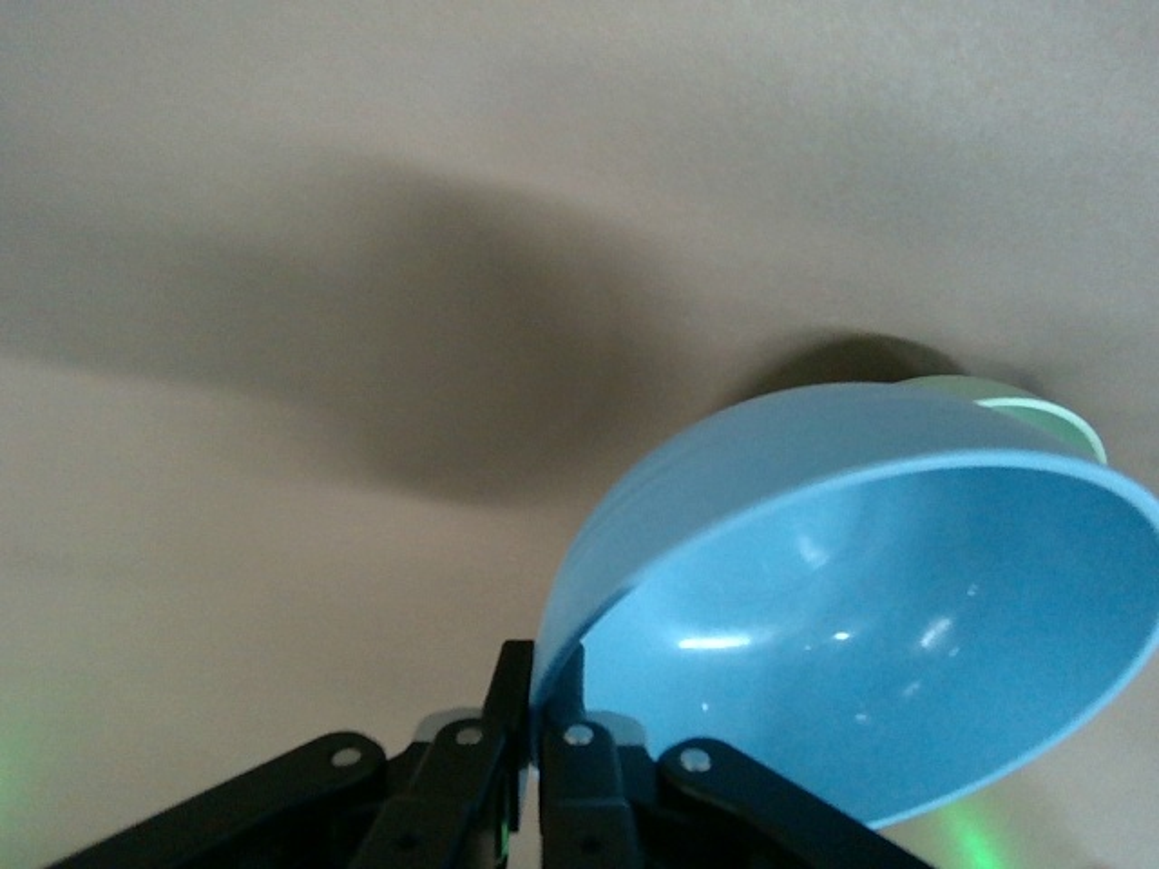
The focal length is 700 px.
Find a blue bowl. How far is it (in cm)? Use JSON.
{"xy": [888, 589], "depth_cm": 18.2}
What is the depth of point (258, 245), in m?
0.241
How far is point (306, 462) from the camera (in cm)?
29.4
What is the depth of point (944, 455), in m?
0.101
